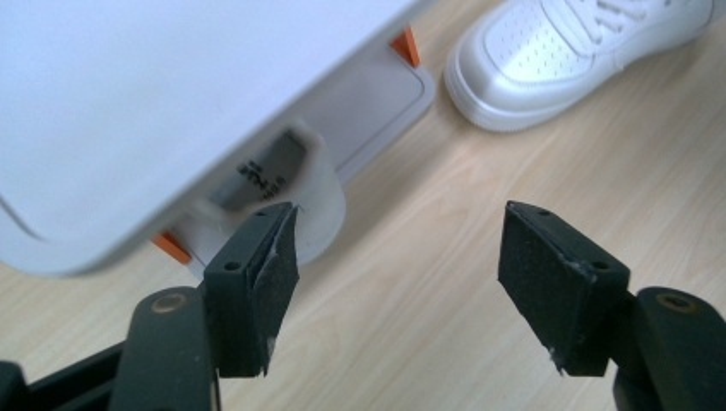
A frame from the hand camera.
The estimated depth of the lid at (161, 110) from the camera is 5.3 inches.
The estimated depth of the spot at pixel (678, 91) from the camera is 13.6 inches.
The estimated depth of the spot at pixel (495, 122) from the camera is 11.7 inches.
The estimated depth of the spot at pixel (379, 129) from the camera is 12.0 inches.
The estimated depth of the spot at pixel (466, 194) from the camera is 12.0 inches.
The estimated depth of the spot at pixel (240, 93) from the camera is 5.4 inches.
